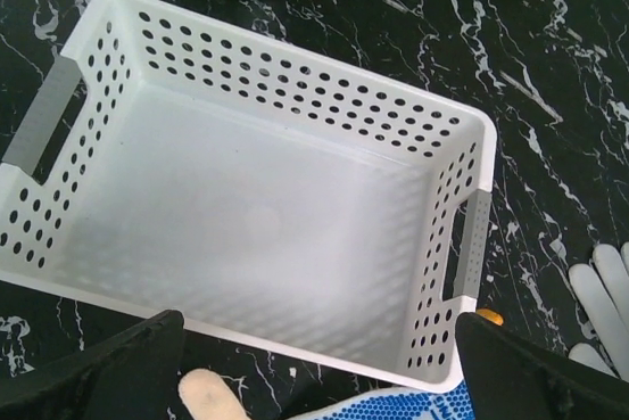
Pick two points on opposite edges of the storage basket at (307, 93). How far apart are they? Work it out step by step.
Actual span: about 29.9 cm
Edges: (22, 124), (485, 245)
Apparent span = sqrt((485 - 22)^2 + (245 - 124)^2) = 479 px
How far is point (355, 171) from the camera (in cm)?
38.7
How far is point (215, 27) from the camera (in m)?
0.307
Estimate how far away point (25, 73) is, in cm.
35.9
